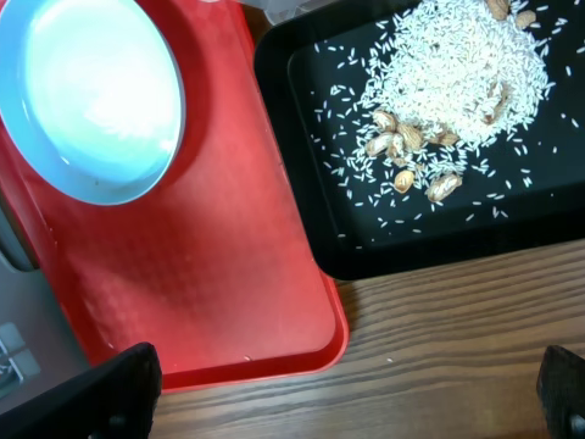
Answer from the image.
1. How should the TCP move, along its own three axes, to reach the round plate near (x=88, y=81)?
Left 9 inches, up 2 inches, forward 11 inches
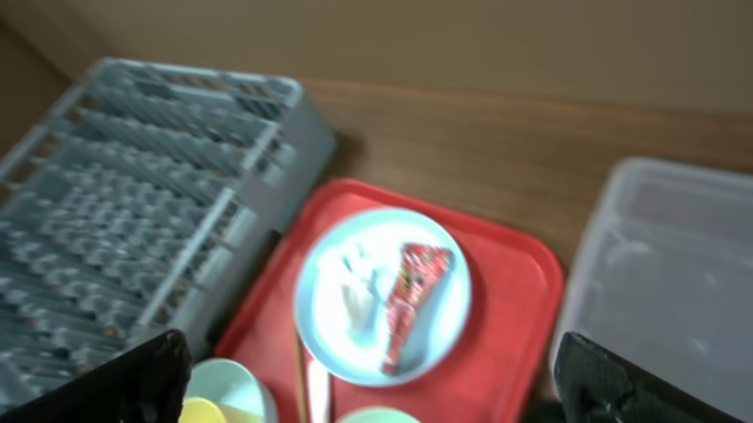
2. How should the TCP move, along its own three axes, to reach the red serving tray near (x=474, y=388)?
Right 4 inches, down 8 inches, forward 7 inches
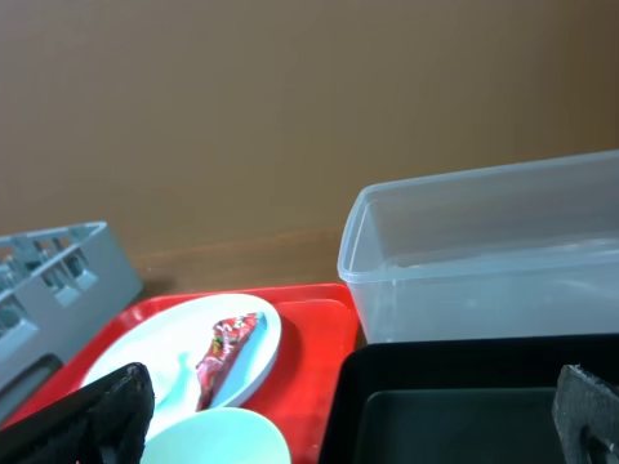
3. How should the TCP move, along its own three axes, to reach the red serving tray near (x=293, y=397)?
Left 2 inches, down 8 inches, forward 7 inches
